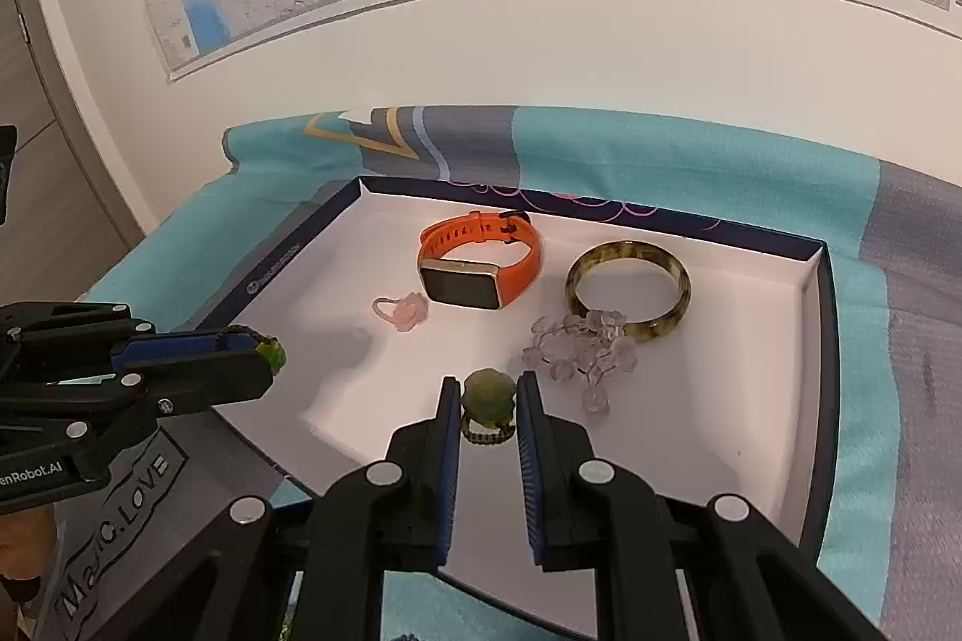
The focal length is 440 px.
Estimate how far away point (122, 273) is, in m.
0.357
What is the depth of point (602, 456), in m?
0.155
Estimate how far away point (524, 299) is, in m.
0.223
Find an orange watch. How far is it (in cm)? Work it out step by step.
Pixel: (472, 284)
Edges: (418, 258), (541, 261)
Size in the image = √((541 - 418)² + (261 - 258)²) = 123 px
Actual size ≈ 6.2 cm
Distance = focal length · actual size / size in the image = 440 · 6.2 / 123 = 22.2 cm
